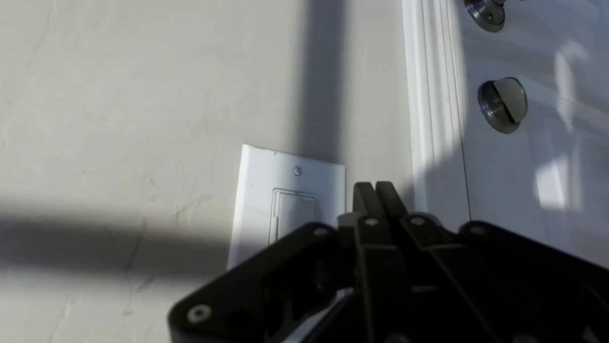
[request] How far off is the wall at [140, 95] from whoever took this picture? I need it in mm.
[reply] It's 239 millimeters away.
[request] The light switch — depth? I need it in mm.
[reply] It's about 256 millimeters away.
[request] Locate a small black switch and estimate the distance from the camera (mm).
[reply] This photo doesn't show any small black switch.
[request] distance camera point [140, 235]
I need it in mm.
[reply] Roughly 215 millimeters from the viewpoint.
